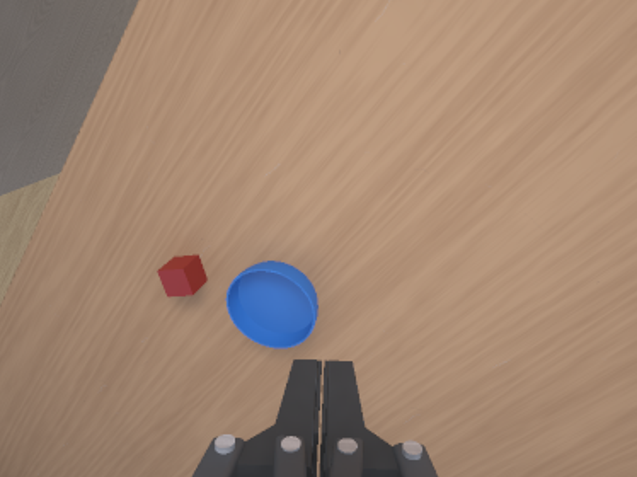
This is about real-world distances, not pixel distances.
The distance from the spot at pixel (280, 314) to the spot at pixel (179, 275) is 8 cm.
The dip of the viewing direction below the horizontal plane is 60°.
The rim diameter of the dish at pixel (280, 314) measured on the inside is 7 cm.
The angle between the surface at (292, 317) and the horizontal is 0°.
